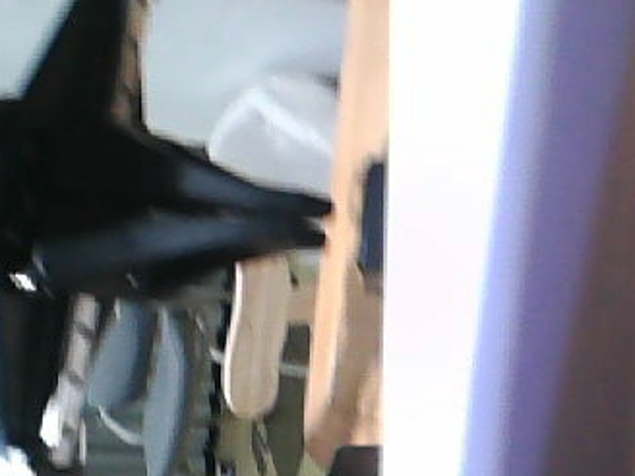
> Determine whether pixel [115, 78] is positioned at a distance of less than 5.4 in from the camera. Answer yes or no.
no
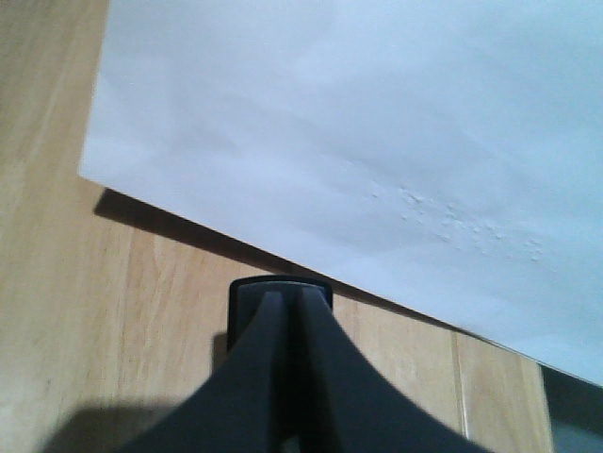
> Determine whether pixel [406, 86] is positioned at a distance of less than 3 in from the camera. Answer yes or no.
no
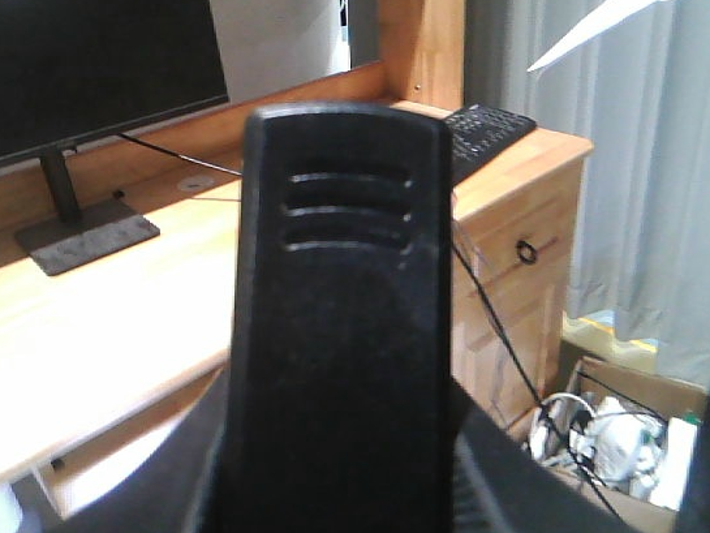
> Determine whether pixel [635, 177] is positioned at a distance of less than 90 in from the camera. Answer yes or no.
yes
